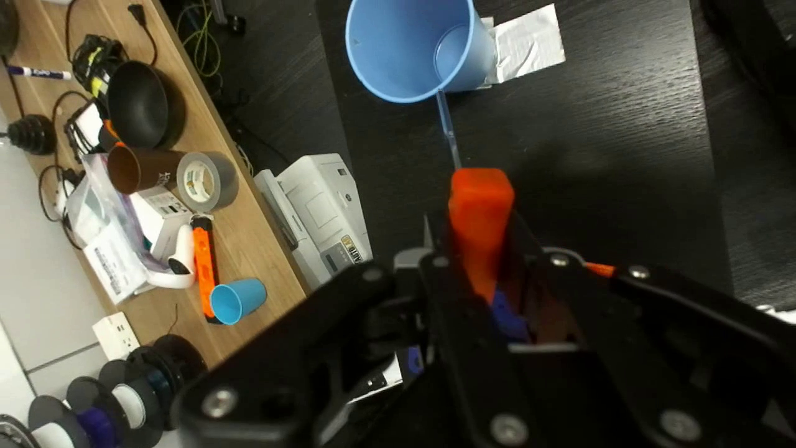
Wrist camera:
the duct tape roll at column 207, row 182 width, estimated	0.12 m
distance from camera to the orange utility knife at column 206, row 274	0.94 m
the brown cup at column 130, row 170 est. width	0.08 m
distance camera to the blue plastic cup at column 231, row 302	0.88 m
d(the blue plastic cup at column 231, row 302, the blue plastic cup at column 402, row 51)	0.67 m
